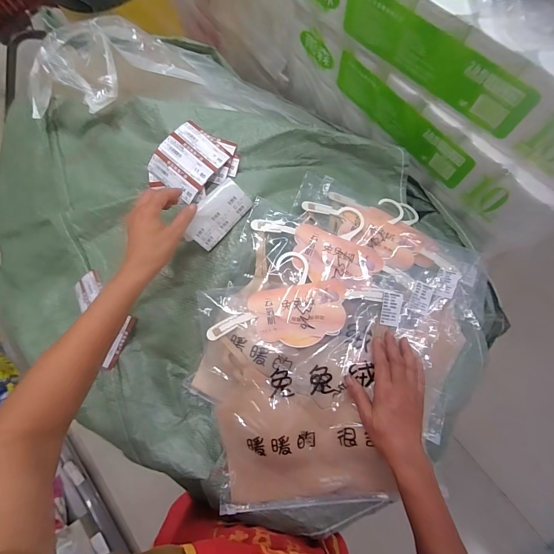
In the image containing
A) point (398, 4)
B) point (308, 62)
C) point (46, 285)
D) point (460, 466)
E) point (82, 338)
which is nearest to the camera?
point (82, 338)

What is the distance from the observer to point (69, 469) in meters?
1.231

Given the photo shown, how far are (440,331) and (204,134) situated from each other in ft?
1.622

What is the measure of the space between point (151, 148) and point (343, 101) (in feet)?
1.518

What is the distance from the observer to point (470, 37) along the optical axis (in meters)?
0.448

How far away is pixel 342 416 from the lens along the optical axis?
453mm

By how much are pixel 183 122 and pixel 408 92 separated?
406mm

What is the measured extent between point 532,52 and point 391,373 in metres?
0.467

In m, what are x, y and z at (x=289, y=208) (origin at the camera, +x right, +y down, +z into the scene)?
(0.021, -0.115, 0.530)

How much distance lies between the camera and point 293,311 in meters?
0.472

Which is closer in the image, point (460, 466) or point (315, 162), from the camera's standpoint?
point (315, 162)

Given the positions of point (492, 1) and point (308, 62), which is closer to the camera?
point (492, 1)

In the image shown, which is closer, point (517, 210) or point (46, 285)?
point (517, 210)

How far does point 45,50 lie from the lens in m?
0.531

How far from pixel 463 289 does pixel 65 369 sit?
1.888ft

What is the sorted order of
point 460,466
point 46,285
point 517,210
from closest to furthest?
1. point 517,210
2. point 46,285
3. point 460,466

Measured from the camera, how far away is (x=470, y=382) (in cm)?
54.1

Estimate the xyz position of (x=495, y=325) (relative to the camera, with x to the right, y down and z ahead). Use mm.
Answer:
(424, 95, 611)

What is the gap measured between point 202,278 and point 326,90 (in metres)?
0.567

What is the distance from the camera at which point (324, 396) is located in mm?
454

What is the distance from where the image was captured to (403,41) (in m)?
0.521

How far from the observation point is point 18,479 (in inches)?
11.09

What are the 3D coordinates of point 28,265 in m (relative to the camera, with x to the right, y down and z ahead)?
(-0.507, -0.023, 0.642)
